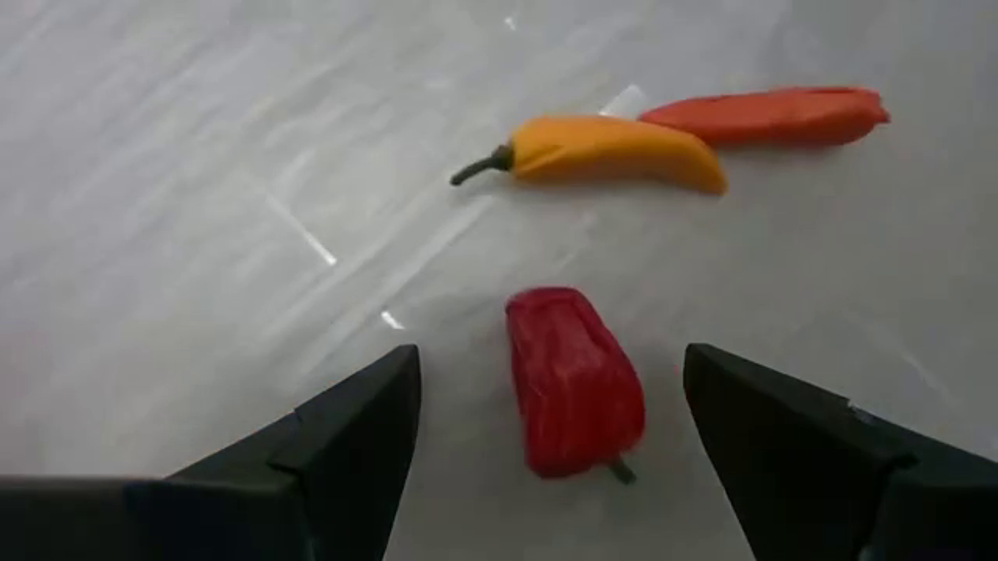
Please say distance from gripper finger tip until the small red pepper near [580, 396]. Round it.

The small red pepper near [580, 396] is located 2 cm from the end effector's fingertips.

